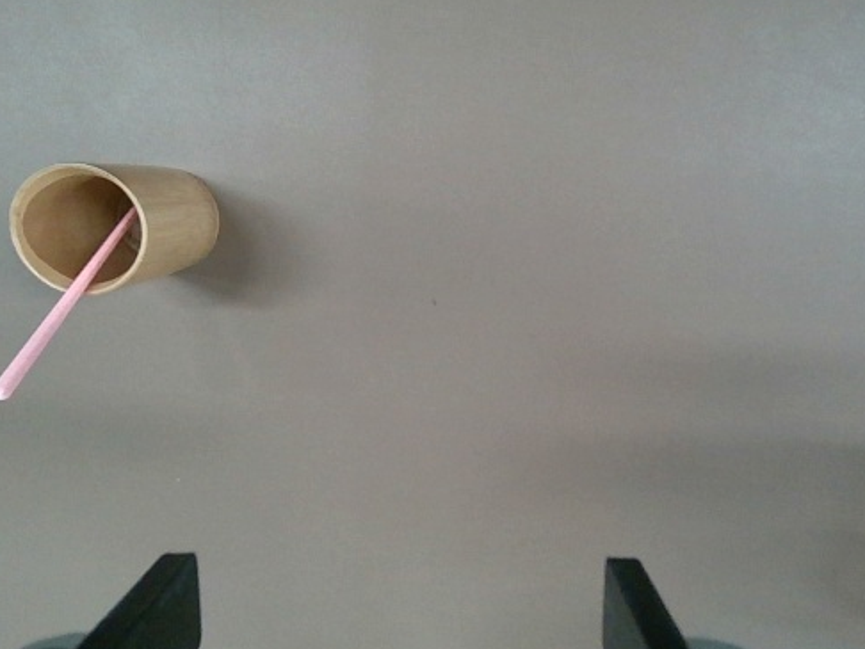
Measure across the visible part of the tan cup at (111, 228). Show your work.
Actual size ≈ 13.8 cm
Opposite edges: (11, 228), (218, 228)
Size in pixels = 218 - 11 = 207 px
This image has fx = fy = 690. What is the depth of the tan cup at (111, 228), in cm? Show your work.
Depth = focal length · actual size / size in pixels = 690 · 13.8 / 207 = 46.0 cm
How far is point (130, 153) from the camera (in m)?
0.521
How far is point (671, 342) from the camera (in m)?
0.543
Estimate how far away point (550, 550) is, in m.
0.582
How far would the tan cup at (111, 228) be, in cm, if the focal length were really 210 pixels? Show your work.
Depth = focal length · actual size / size in pixels = 210 · 13.8 / 207 = 14.0 cm
